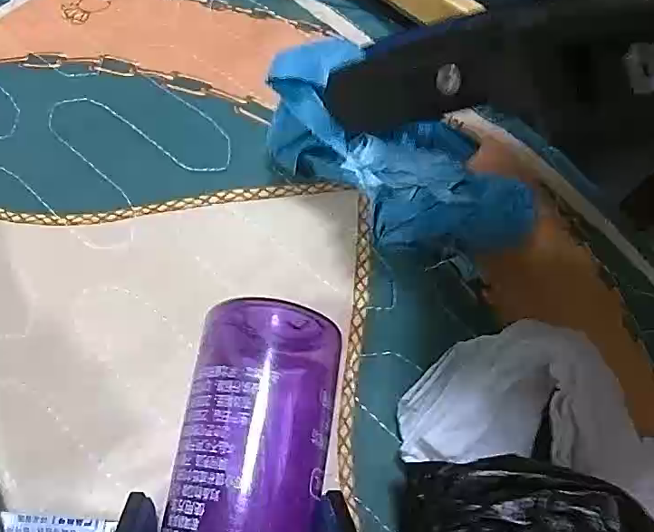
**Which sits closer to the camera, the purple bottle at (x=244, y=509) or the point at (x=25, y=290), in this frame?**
The purple bottle at (x=244, y=509) sits closer.

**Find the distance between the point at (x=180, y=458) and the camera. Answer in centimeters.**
Around 10.7 cm.

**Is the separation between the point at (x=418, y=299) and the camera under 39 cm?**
yep

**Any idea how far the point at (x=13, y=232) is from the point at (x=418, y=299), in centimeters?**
I'd say 12.0 cm.

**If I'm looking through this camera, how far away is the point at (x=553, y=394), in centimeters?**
It's 13.4 cm away.

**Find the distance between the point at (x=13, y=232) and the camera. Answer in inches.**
The depth is 5.8 in.

